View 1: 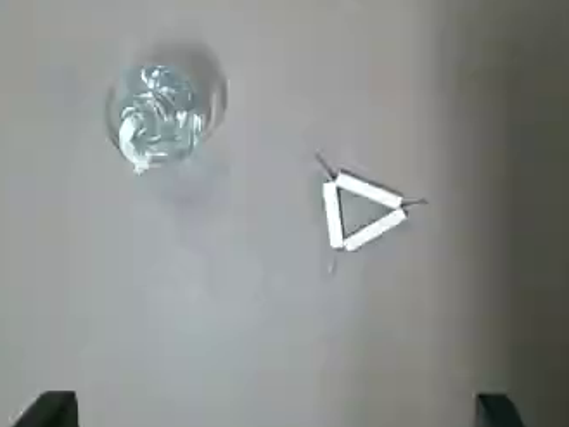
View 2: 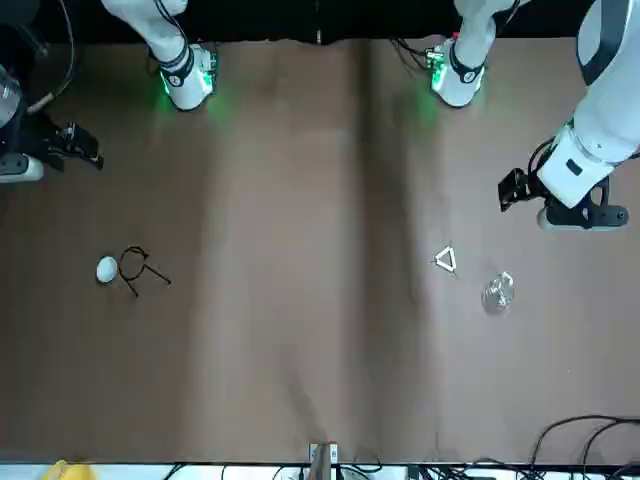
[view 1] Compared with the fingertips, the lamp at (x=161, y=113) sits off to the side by 11.5 centimetres to the left.
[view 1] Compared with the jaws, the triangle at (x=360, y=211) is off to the right.
